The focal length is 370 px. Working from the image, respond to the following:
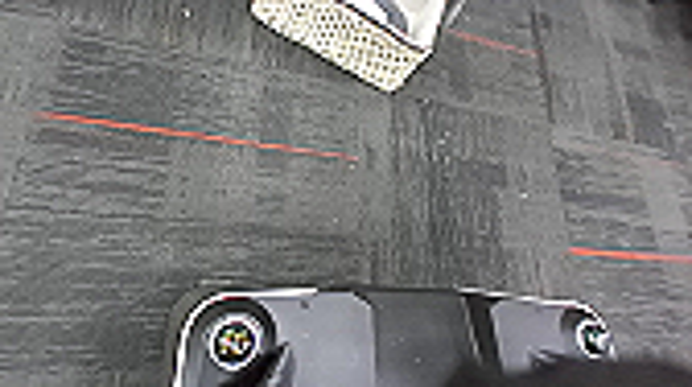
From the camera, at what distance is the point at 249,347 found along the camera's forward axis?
1.349 ft

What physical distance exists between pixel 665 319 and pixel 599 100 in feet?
2.307

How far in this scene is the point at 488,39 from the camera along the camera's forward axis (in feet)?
3.678

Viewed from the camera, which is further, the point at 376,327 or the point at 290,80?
the point at 290,80

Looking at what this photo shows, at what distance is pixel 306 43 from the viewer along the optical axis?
85.9 centimetres

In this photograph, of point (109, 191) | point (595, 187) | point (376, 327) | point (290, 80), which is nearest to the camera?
point (376, 327)

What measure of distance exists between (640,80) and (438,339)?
1.423 metres

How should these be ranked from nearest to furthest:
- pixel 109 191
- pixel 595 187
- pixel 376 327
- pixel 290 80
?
pixel 376 327, pixel 109 191, pixel 290 80, pixel 595 187

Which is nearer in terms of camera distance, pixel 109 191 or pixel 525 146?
pixel 109 191

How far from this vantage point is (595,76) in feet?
4.136

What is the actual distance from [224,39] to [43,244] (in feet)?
1.743

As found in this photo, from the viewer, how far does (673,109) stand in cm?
137.6

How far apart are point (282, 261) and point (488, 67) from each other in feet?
2.739

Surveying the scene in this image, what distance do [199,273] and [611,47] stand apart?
158.4 cm

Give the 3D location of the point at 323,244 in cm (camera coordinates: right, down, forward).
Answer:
(-3.7, 8.6, 76.6)

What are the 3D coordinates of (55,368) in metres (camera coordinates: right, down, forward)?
(-0.437, 0.252, 0.559)

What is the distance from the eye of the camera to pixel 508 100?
107.9cm

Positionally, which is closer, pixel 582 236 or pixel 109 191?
pixel 109 191

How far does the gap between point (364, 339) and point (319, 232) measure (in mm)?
333

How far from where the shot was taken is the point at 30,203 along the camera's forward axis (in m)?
0.603

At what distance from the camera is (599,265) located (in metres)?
1.025

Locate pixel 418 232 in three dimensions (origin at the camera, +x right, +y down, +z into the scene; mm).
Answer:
(177, 67, 854)

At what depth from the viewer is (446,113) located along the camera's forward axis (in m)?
0.984
